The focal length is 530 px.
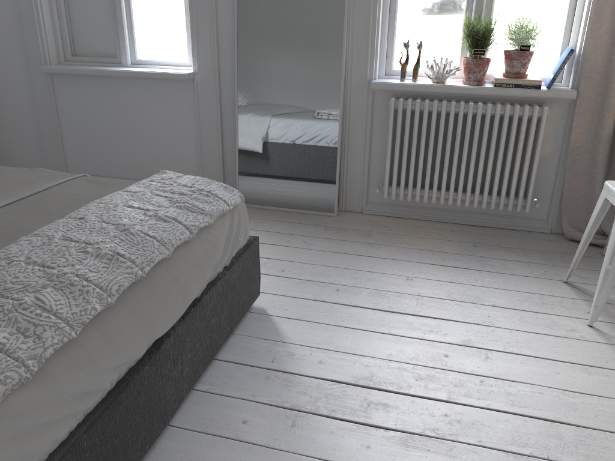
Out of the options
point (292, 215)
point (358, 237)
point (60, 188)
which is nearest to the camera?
point (60, 188)

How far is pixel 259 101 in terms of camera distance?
128 inches

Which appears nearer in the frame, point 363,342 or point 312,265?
point 363,342

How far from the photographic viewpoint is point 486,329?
2168 millimetres

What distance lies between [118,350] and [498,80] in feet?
7.96

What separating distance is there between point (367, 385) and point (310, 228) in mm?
1434

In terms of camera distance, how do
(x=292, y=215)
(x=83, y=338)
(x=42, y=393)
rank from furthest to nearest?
(x=292, y=215), (x=83, y=338), (x=42, y=393)

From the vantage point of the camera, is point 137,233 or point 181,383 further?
point 181,383

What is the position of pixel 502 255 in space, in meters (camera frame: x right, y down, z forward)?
(1.04, 0.14, 2.83)

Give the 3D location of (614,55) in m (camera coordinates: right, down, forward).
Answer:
(1.52, -0.86, 2.64)

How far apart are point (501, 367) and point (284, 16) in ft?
7.29

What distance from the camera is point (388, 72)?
316 centimetres

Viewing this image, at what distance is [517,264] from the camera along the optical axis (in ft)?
8.97

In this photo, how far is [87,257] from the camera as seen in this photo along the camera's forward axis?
137 cm

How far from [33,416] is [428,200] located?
2.64m

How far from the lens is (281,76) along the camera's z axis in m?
3.16

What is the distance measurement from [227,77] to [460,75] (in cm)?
140

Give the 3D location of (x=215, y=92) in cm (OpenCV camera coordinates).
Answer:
(-58, -86, 336)

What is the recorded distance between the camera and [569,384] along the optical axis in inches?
72.9

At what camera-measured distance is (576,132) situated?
9.36ft

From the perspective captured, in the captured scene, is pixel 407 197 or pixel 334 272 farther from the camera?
pixel 407 197

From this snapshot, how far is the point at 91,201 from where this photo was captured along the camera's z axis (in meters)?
1.75

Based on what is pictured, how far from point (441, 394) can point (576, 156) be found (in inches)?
69.8
